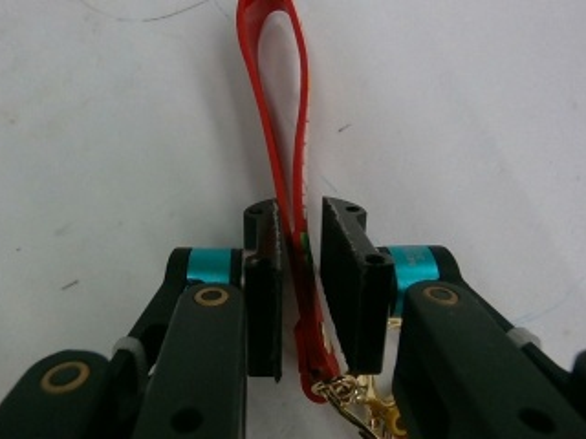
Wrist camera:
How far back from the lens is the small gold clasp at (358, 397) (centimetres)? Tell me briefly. Looks like 8.9 centimetres.
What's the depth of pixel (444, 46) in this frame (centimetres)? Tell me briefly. Depth: 12.7 centimetres.
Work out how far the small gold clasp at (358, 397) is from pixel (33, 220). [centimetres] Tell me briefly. Looks like 9.3 centimetres.
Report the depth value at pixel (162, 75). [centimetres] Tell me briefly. Roughly 11.1 centimetres.
